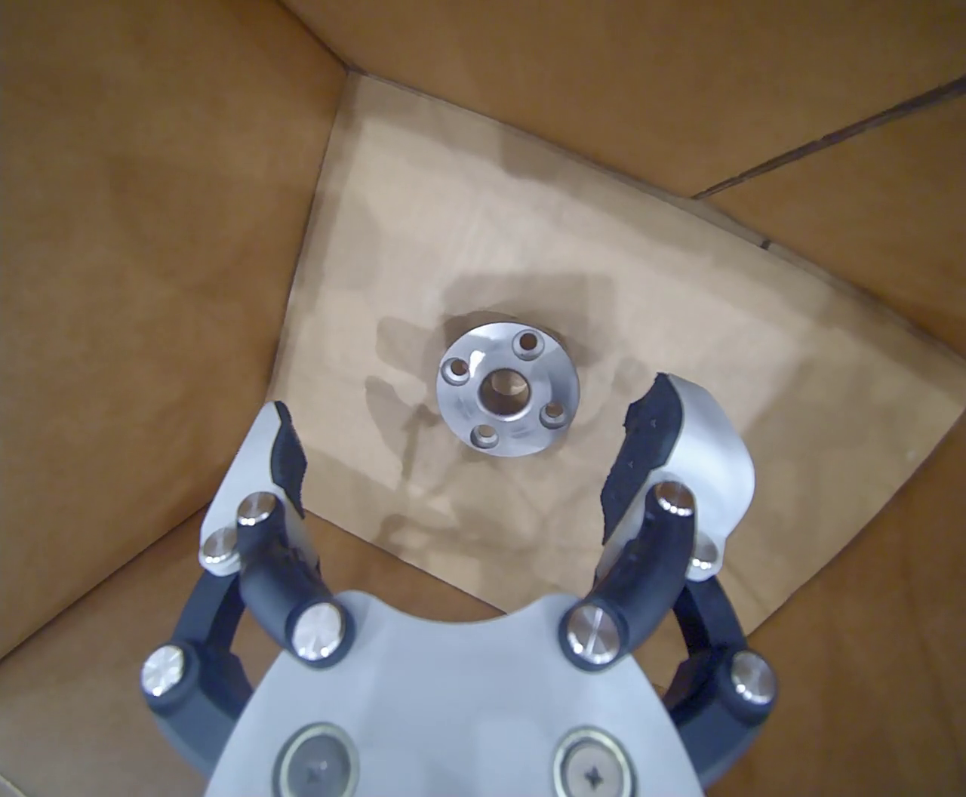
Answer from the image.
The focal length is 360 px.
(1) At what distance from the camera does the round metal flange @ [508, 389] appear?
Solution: Roughly 0.156m
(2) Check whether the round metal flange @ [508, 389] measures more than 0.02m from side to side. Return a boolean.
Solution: True
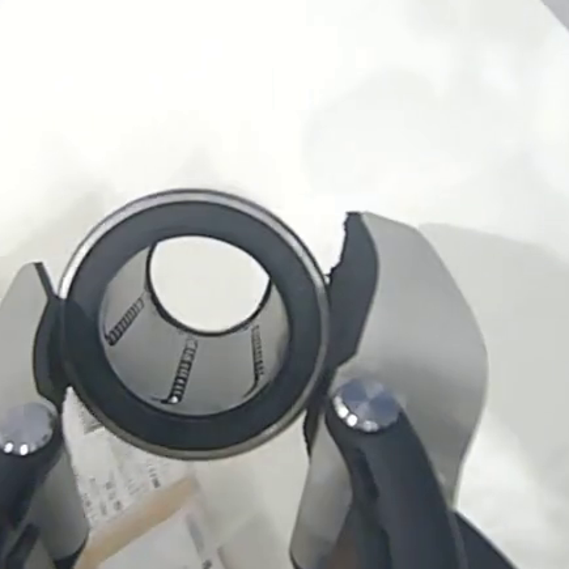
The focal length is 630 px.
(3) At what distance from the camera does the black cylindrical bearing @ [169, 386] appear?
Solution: Roughly 0.119m
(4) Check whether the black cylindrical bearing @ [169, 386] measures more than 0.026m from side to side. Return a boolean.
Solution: True
